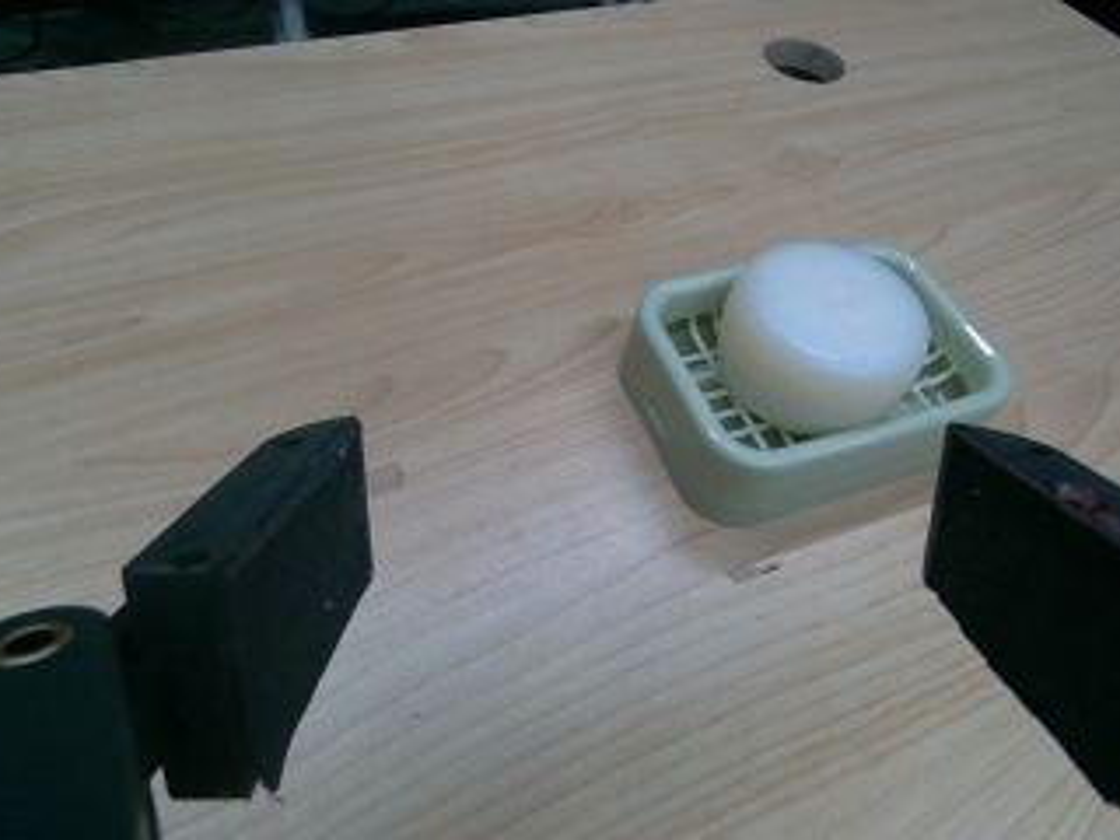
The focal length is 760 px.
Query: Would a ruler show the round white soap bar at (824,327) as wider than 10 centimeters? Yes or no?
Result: No
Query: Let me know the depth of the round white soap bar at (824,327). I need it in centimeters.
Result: I'd say 23.7 centimeters.
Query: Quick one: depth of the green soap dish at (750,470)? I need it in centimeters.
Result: 22.9 centimeters.
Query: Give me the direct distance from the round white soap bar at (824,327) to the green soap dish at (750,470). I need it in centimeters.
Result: Roughly 5.1 centimeters in a straight line.
